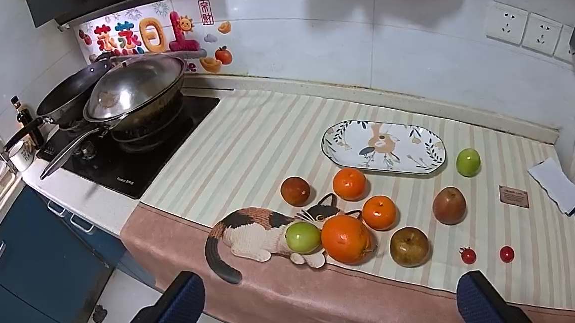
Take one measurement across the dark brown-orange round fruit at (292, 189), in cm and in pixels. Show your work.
Real size ≈ 5.8 cm
Opposite edges: (281, 184), (309, 197)
Size in the image = sqrt((309 - 281)^2 + (197 - 184)^2) = 31 px
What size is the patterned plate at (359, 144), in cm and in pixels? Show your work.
Real size ≈ 28.1 cm
Opposite edges: (321, 141), (445, 152)
Size in the image = sqrt((445 - 321)^2 + (152 - 141)^2) = 124 px
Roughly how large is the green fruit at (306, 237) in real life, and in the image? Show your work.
Real size ≈ 5.7 cm
Opposite edges: (286, 237), (320, 237)
Size in the image = 320 - 286 = 34 px
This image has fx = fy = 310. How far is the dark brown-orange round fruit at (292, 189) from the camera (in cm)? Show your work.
Depth = focal length * real size / size in the image = 310 * 5.8 / 31 = 58.0 cm
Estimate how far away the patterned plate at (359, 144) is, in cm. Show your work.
Depth = focal length * real size / size in the image = 310 * 28.1 / 124 = 70.2 cm
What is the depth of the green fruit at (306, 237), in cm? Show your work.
Depth = focal length * real size / size in the image = 310 * 5.7 / 34 = 52.0 cm
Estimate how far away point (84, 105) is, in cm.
74.9
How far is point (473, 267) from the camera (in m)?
0.494
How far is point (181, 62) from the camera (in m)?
0.747
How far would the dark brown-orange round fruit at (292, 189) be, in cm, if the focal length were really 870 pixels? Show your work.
Depth = focal length * real size / size in the image = 870 * 5.8 / 31 = 162.8 cm
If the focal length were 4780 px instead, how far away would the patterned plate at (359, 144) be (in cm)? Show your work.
Depth = focal length * real size / size in the image = 4780 * 28.1 / 124 = 1083.2 cm
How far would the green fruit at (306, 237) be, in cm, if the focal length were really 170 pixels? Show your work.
Depth = focal length * real size / size in the image = 170 * 5.7 / 34 = 28.5 cm
